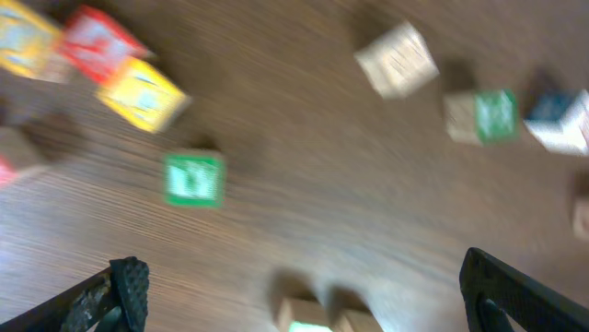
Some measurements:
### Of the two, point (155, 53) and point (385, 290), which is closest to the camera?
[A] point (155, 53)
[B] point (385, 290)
A

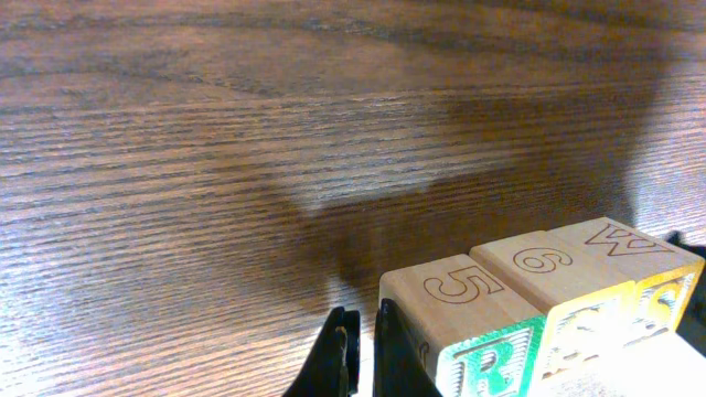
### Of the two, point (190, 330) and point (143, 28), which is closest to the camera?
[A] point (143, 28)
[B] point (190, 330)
A

